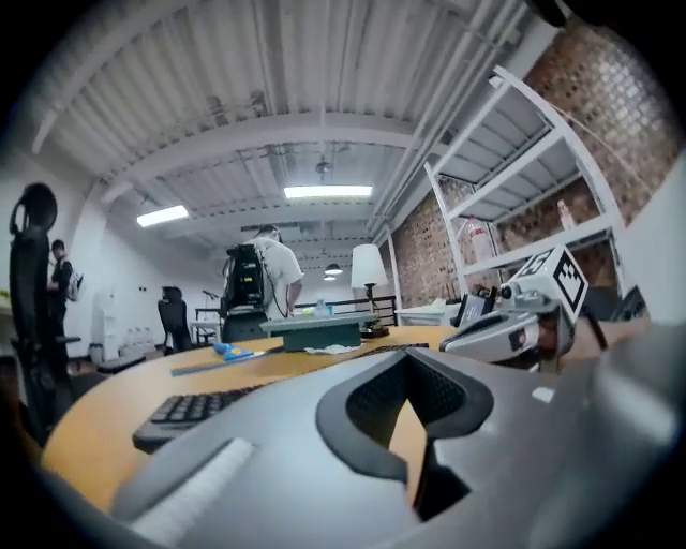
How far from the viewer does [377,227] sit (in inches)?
140.57

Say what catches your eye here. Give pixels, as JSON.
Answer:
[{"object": "keyboard", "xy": [192, 411]}]

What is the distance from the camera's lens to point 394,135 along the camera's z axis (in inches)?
57.52

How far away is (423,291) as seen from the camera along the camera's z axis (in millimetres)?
2581

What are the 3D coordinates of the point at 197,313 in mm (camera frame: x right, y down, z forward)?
(-2671, 733, 2294)

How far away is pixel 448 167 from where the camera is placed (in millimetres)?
1105

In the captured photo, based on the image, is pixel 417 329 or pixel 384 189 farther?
pixel 384 189

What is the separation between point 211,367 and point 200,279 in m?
4.297

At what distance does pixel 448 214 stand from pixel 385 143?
120.7cm

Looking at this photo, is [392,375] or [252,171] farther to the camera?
[252,171]

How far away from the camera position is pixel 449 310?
1.143 m

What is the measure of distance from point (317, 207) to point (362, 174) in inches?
38.90

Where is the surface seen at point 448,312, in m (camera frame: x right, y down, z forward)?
(0.815, 0.311, 1.137)

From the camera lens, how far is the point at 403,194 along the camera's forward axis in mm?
2720

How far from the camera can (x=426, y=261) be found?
99.28 inches

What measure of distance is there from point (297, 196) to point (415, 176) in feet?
6.255

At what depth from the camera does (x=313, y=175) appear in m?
2.122

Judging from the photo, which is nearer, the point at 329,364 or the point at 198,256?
the point at 329,364
